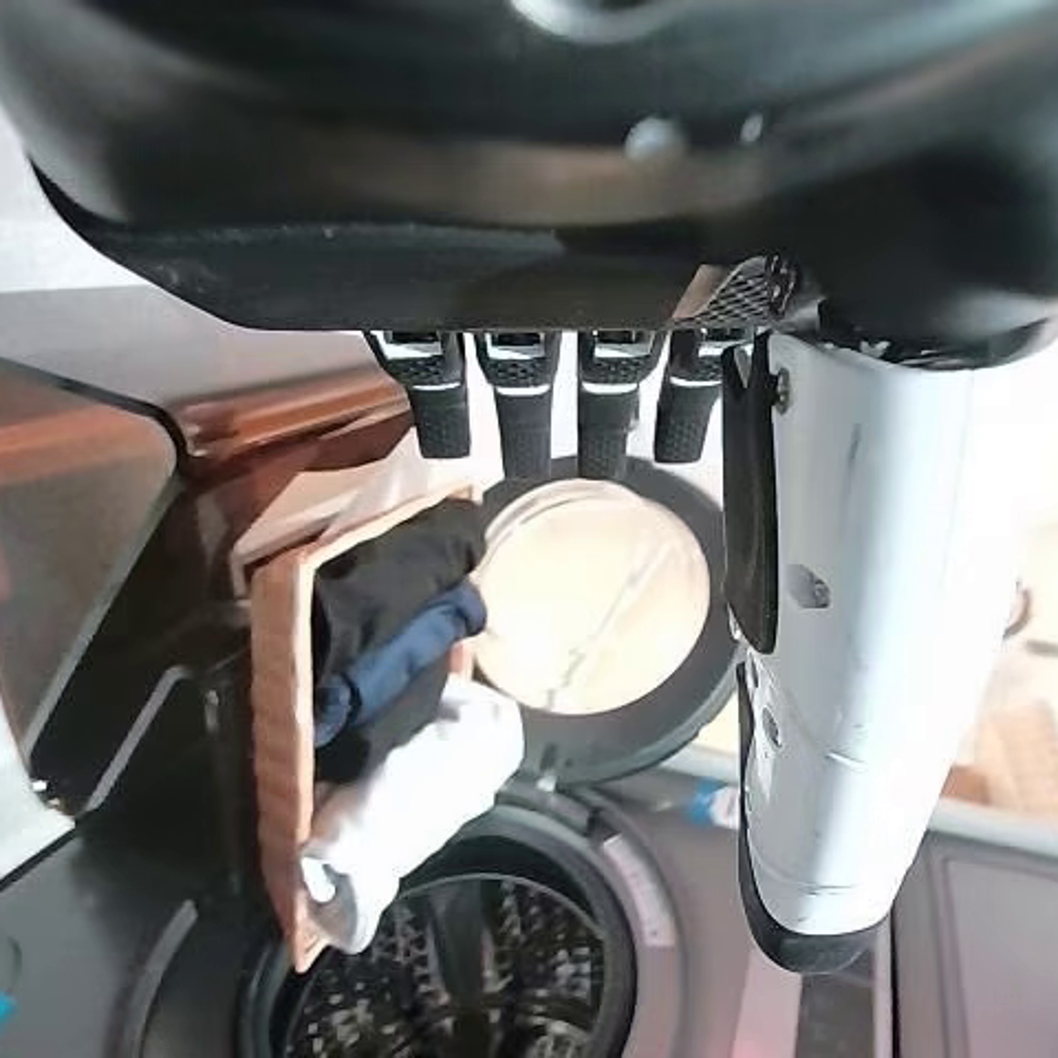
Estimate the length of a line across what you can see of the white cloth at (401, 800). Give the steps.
Physical size ≈ 23.6 cm
Edges: (313, 900), (498, 692)
Apparent size = √((498 − 313)² + (900 − 692)²) = 278 px
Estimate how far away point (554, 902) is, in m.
0.711
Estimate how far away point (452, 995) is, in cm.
79.0
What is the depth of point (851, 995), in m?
0.528
